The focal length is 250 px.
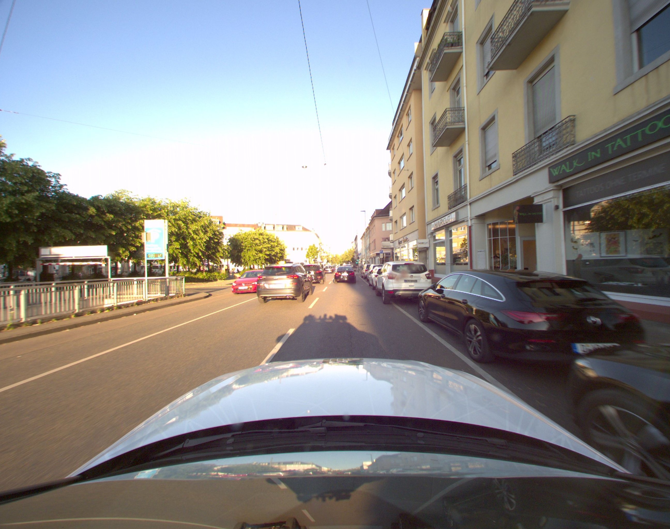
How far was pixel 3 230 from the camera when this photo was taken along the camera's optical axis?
43.9ft

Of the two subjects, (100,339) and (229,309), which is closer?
(100,339)

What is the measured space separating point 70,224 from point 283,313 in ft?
57.5

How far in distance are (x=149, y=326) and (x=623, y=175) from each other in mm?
12633

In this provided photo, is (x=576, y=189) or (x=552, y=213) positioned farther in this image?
(x=552, y=213)

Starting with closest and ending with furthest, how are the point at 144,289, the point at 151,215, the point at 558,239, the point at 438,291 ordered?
the point at 438,291 → the point at 558,239 → the point at 144,289 → the point at 151,215

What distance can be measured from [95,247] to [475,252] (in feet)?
75.8

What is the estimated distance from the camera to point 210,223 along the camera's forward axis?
26.6m

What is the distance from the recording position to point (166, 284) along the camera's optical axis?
12.4 meters

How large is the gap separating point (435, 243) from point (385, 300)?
11182 millimetres

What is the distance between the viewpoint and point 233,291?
1771 cm

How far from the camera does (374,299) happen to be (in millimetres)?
11227

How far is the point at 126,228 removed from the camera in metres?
18.9

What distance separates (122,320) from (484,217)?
50.4 feet

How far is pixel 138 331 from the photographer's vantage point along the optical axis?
6.41 metres

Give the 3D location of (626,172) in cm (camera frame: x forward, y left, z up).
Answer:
(597, -683, 213)

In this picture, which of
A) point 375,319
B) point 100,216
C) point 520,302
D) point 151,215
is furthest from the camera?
point 151,215

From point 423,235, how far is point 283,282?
15.8 m

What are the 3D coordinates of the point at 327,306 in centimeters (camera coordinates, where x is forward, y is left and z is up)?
(913, 43, -159)

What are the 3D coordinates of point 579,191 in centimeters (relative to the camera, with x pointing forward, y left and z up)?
(721, -691, 202)

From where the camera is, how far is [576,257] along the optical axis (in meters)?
7.52

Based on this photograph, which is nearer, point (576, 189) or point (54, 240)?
point (576, 189)

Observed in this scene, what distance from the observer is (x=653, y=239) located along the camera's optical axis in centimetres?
704
